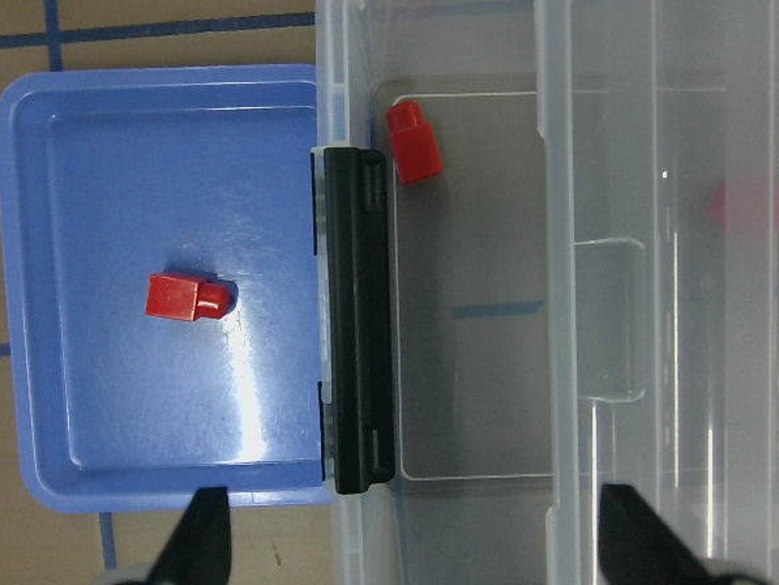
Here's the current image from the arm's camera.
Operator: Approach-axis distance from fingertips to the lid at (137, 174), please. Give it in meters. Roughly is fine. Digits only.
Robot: 0.33
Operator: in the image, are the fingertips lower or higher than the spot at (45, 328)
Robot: lower
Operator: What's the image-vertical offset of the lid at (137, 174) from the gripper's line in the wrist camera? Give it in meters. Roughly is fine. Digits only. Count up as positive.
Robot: 0.10
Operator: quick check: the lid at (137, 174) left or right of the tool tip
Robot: left
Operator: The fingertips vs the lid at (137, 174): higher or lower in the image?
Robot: lower
